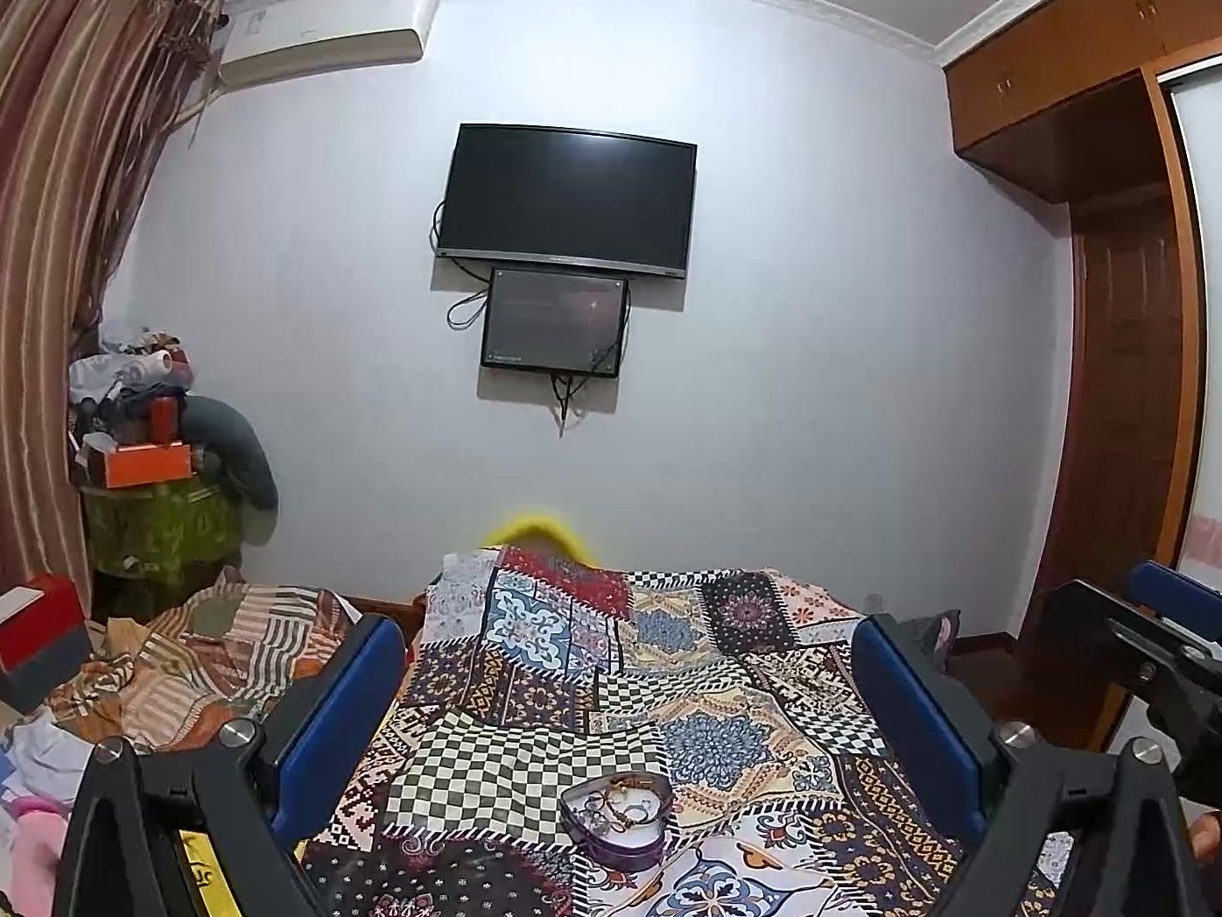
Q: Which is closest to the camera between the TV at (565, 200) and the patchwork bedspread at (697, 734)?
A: patchwork bedspread
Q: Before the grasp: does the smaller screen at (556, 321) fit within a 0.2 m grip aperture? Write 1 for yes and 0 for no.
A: 0
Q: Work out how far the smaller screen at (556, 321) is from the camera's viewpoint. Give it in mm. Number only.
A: 1461
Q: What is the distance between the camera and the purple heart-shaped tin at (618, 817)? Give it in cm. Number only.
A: 38.9
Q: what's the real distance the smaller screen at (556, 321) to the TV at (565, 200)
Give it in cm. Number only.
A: 36.5
